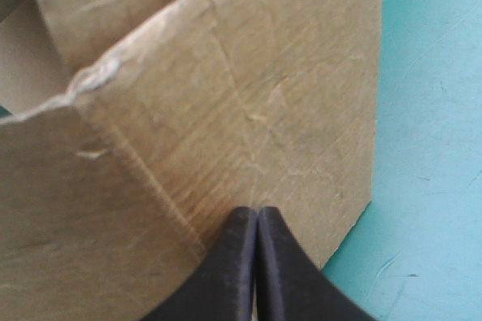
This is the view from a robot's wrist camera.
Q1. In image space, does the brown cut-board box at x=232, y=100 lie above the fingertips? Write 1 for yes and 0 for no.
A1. 1

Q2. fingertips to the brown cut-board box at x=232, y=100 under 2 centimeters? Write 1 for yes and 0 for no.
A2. 0

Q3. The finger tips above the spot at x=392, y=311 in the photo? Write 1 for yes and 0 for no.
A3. 1

